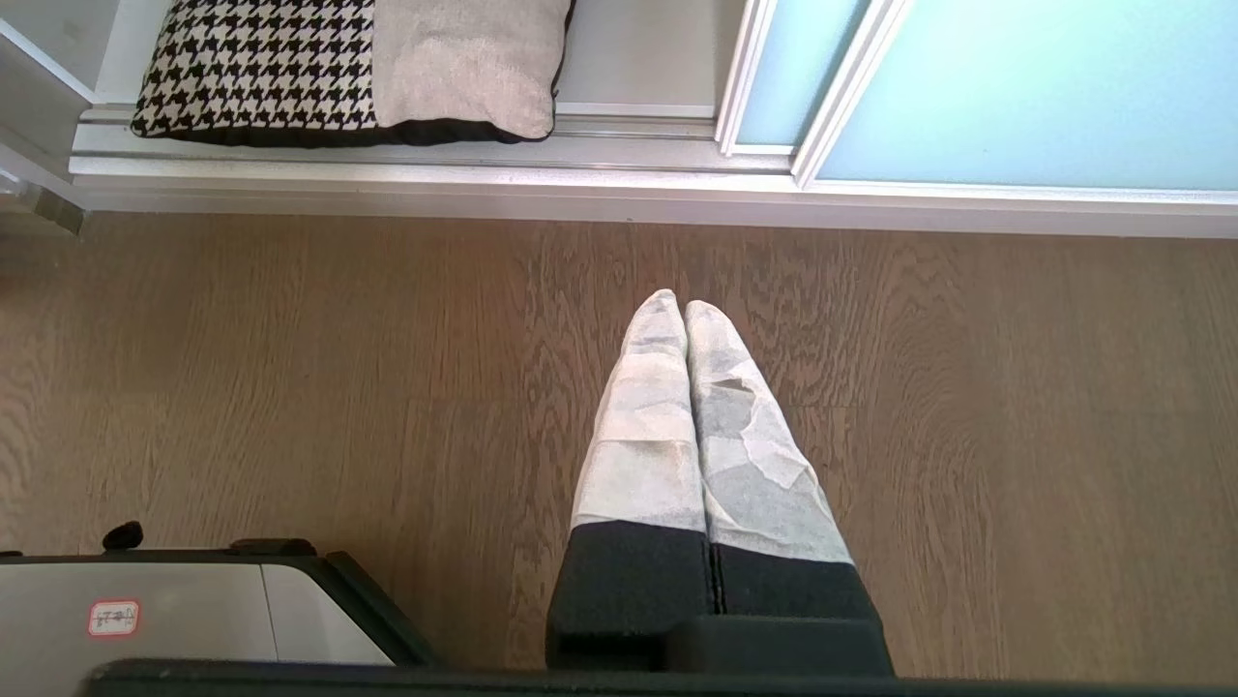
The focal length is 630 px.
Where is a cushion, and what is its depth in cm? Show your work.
Location: (347, 67)
Opposite edges: (143, 74), (559, 74)
Span in pixels = 559 - 143 = 416 px
Real span: about 42.7 cm
Distance from the camera = focal length * real span / span in pixels = 630 * 42.7 / 416 = 64.7 cm
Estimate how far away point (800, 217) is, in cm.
77.7
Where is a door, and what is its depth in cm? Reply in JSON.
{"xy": [1026, 87], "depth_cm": 55.6}
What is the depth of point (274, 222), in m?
0.792
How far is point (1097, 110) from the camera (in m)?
0.582
